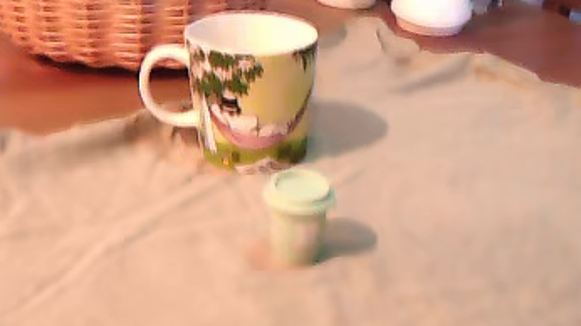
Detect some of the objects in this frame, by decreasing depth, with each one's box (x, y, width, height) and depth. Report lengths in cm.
- patterned mug: [139, 12, 178, 161]; 43.8 cm
- small pale green cup: [264, 168, 72, 99]; 36.9 cm

